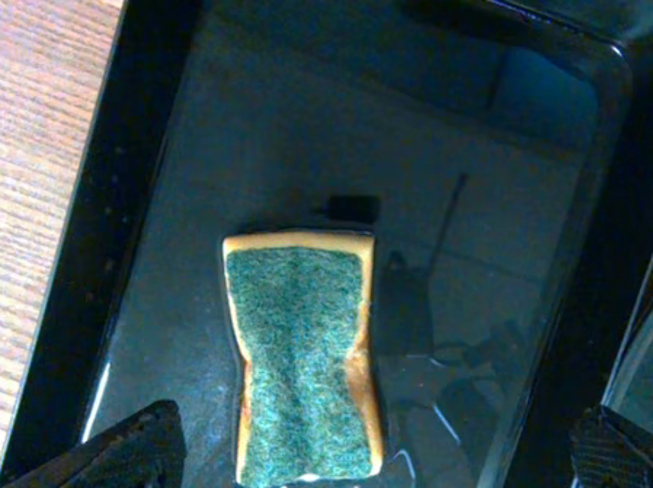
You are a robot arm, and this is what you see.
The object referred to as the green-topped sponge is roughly 0.093 metres long.
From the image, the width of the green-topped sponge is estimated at 0.045 metres.
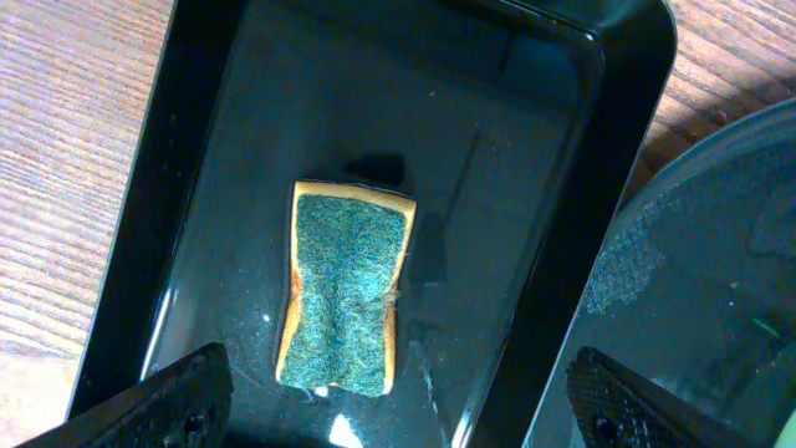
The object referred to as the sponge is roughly 0.093 metres long.
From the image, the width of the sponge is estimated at 0.047 metres.
